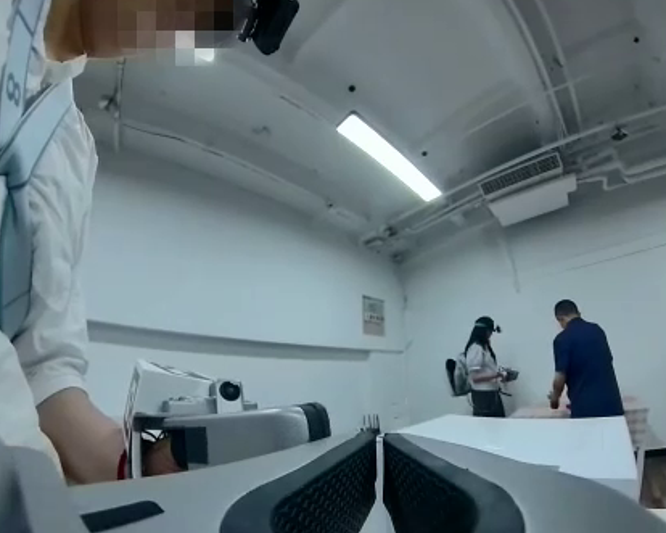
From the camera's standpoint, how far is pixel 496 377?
1904mm

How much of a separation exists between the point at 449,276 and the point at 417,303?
636 millimetres

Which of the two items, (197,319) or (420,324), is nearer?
(197,319)

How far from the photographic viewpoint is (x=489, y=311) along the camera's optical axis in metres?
2.512

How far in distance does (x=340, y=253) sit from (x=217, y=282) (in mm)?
1533

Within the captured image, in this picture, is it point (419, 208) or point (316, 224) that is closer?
point (419, 208)

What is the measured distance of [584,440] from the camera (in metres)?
0.179

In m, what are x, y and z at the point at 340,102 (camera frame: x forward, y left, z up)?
(2.047, -0.017, 1.467)

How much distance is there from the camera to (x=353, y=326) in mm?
2948

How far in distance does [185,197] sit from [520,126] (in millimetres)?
3324

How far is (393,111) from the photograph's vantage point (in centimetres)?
208.0

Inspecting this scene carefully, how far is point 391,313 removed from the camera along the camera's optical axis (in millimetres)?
3393

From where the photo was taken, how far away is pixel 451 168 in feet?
8.389

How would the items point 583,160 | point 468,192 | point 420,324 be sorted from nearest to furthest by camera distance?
point 583,160 → point 468,192 → point 420,324

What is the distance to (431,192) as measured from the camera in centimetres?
220.5

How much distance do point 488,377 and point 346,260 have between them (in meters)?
2.198

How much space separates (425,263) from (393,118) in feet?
6.828

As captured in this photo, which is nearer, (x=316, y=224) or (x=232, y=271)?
(x=232, y=271)

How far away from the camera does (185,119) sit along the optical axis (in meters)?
2.011

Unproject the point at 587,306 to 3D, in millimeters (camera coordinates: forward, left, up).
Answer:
(1631, -2557, -297)

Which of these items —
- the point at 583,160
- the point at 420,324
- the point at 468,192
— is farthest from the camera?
the point at 420,324

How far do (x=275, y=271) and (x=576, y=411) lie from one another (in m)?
2.803

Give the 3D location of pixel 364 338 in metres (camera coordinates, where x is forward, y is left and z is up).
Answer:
(2.982, -0.385, -0.918)
